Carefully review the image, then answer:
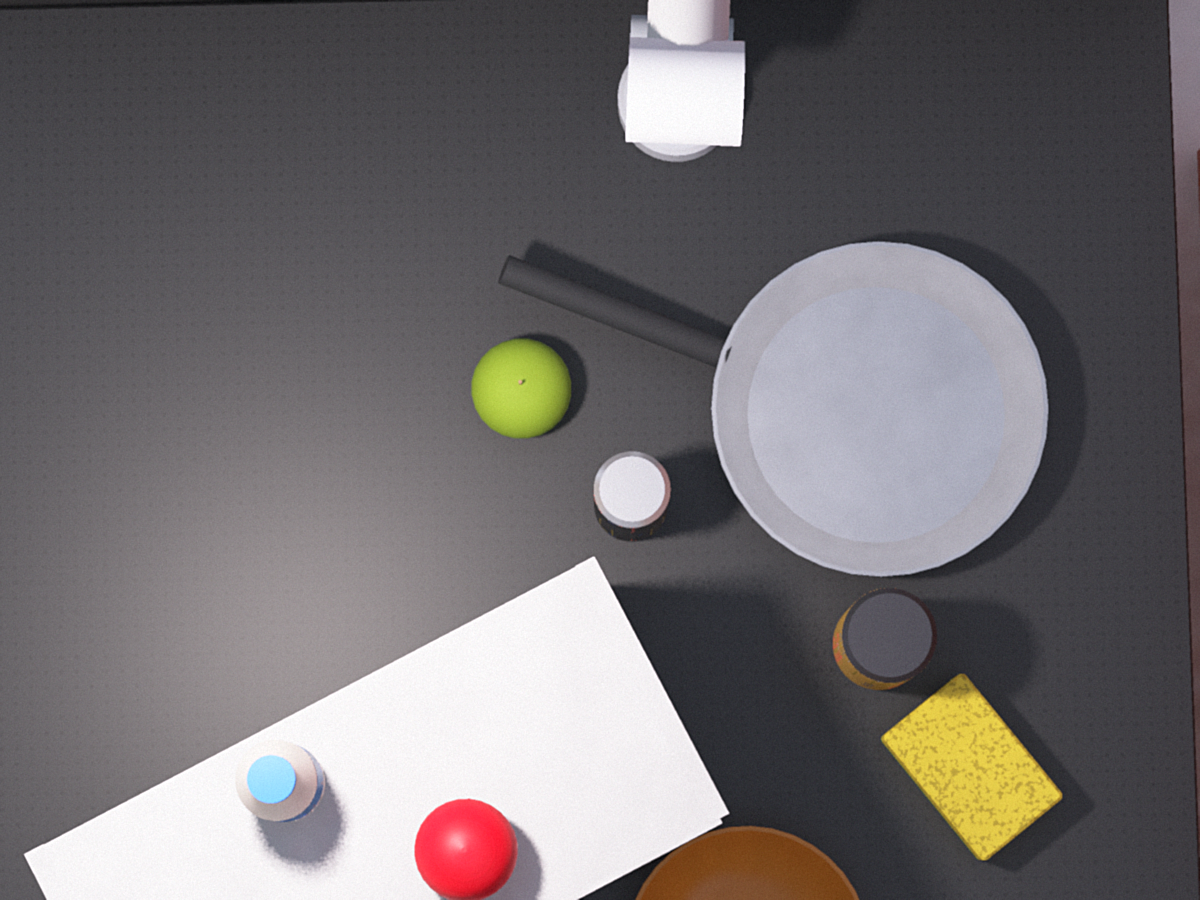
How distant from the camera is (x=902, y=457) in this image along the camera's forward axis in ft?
9.92

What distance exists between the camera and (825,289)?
3028 mm

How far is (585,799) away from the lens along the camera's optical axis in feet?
8.93

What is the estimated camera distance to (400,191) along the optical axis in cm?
304.7

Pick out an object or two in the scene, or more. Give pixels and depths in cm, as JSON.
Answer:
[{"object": "ball", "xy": [465, 849], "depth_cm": 265.2}, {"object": "can", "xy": [631, 496], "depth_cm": 289.0}]

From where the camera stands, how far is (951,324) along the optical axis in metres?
3.03

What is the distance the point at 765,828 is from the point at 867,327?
37.2 centimetres

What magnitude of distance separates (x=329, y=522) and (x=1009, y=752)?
51.5cm

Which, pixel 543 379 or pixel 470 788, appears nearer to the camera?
pixel 470 788

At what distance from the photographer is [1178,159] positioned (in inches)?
152.23

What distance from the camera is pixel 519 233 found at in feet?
9.99

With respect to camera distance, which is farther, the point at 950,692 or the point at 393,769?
the point at 950,692

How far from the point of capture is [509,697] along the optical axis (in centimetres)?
272.9

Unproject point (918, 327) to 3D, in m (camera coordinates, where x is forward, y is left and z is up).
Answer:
(3.033, -0.231, 0.089)

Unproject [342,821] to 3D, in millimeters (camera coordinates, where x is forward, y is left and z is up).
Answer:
(2721, 167, -241)

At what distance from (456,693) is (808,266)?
1.526 ft

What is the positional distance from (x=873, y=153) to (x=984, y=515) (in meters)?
0.28
